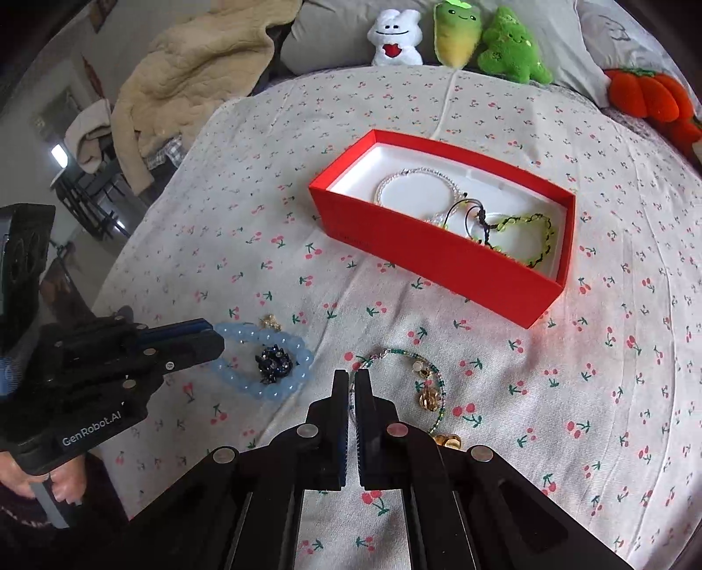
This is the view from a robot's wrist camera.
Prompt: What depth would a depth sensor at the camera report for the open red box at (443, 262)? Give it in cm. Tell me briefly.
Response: About 15.9 centimetres from the camera.

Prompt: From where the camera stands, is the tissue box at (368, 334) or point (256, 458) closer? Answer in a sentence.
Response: I don't see any tissue box in this image.

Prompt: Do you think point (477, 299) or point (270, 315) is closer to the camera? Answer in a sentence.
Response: The nearer one is point (477, 299).

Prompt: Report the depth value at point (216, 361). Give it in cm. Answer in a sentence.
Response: It's roughly 19.0 centimetres from the lens.

